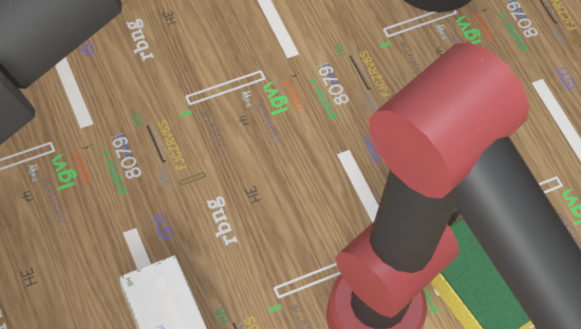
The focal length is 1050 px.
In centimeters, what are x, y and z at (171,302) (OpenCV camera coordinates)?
(-8.8, 10.2, 77.5)

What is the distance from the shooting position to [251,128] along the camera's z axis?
893mm

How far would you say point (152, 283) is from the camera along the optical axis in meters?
0.782

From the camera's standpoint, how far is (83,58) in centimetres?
91.5

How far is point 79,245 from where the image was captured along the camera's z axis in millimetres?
834

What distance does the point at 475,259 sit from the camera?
31.83 inches

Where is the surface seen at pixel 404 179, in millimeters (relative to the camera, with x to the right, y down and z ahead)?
(60, 8, 559)

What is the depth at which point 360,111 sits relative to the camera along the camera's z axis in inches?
35.70

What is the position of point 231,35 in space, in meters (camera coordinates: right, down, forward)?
(-0.052, -0.115, 0.936)

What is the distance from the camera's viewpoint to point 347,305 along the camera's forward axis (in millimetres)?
786

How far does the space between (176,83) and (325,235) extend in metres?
0.189

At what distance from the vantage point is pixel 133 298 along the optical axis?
77.5 centimetres

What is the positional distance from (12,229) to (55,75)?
0.483 feet

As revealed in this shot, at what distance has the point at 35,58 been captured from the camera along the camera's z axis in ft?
1.811

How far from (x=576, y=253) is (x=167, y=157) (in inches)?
16.17
